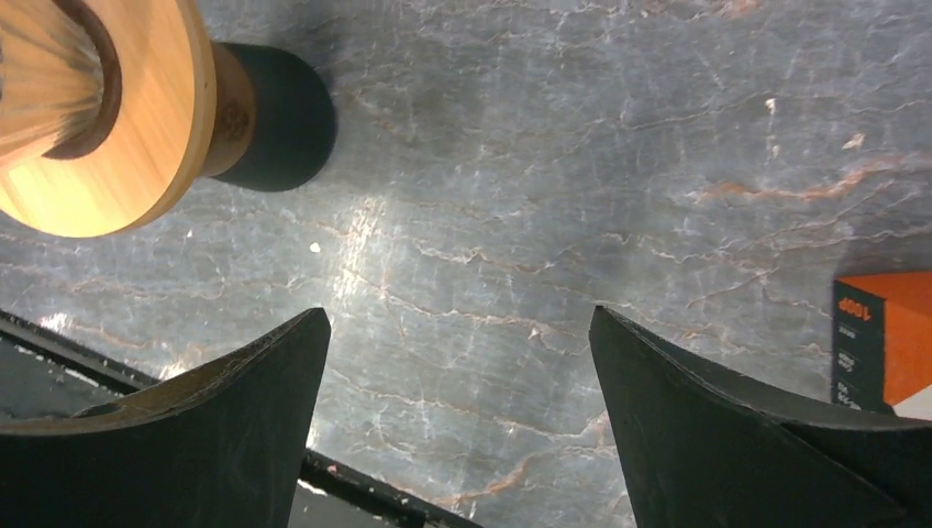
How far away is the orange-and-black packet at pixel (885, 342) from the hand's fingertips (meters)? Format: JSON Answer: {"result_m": 0.224}
